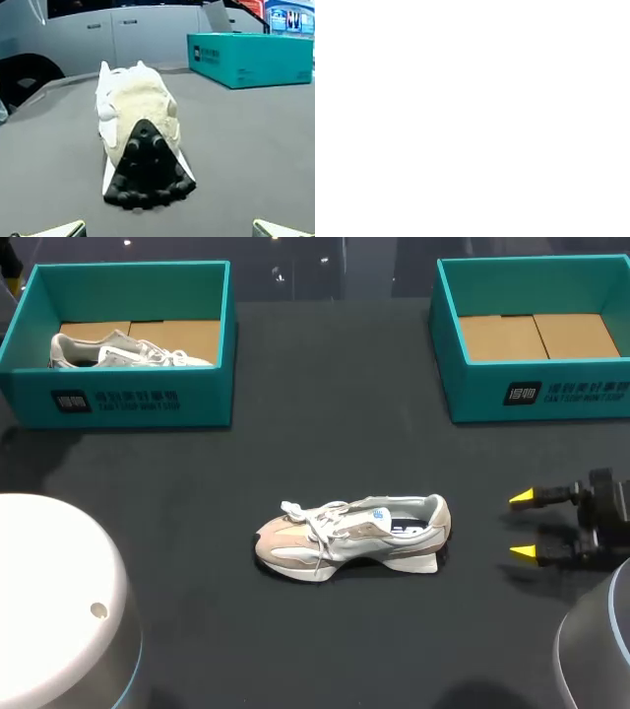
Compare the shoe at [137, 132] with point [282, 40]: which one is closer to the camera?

Looks like the shoe at [137, 132].

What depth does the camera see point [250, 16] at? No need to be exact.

The depth is 279 cm.

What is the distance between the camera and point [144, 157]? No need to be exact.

19 cm.

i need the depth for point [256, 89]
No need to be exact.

It's about 55 cm away.

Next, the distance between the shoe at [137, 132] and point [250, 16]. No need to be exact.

Looks like 323 cm.

